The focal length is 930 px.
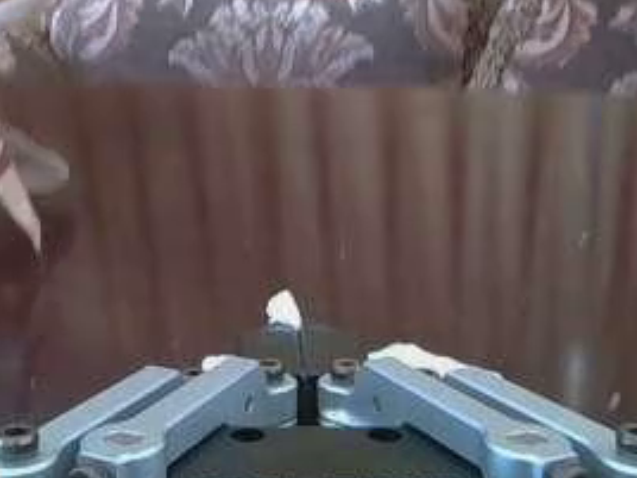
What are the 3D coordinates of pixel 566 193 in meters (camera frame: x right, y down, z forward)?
(0.092, -0.018, 0.355)

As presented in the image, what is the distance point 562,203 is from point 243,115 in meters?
0.167

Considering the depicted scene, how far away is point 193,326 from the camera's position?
0.293m

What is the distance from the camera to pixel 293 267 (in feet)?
1.051

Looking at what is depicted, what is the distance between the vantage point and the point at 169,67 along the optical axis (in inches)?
56.27

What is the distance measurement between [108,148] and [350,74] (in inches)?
39.39

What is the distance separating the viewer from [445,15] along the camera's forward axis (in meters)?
1.394

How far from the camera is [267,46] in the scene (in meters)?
1.425

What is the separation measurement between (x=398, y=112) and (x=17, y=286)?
202 mm

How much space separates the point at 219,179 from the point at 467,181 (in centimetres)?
10.0

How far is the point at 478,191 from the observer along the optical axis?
0.361 meters

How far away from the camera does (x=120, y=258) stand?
33.2cm

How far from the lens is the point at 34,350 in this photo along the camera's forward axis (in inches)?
11.18

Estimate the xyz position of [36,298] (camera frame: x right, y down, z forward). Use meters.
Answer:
(-0.094, 0.020, 0.310)

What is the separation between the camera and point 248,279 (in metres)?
0.316

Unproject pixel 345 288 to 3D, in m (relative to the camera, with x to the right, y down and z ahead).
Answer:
(0.008, 0.016, 0.306)
